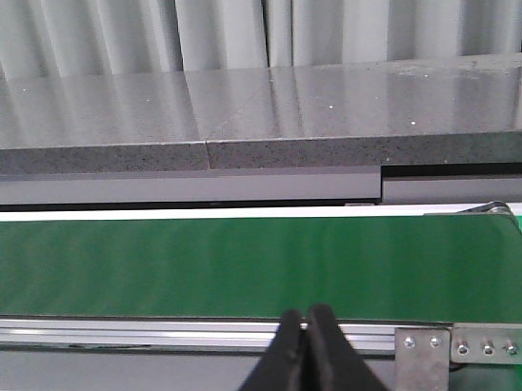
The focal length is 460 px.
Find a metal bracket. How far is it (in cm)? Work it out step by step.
Position in the image: (422, 347)
Opposite edges: (395, 369), (449, 369)
Span in the image = 449 - 395 = 54 px
Real span ≈ 3.2 cm
Depth = focal length · real span / span in the image = 460 · 3.2 / 54 = 27.3 cm
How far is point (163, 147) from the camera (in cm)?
59.7
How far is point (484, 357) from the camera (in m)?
0.279
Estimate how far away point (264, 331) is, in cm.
30.4
